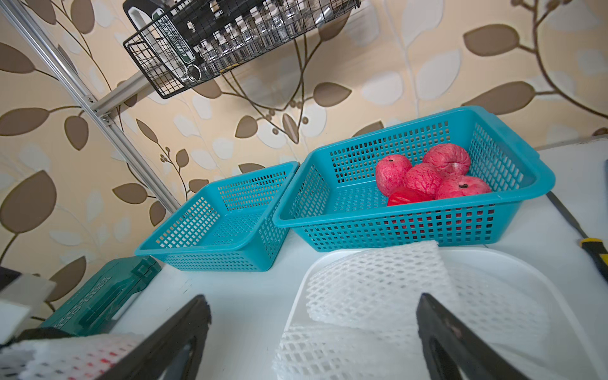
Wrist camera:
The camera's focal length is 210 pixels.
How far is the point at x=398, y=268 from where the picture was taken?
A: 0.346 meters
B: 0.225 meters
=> B
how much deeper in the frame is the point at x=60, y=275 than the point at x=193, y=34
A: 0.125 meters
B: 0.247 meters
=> B
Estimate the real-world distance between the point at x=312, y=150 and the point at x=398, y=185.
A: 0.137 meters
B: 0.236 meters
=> B
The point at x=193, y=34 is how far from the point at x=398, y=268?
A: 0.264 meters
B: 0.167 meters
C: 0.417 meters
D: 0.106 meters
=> C
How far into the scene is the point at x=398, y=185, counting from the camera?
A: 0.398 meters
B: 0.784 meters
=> A
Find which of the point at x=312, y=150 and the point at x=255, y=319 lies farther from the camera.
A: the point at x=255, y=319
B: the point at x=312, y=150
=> B
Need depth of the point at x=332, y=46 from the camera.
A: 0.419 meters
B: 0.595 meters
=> A
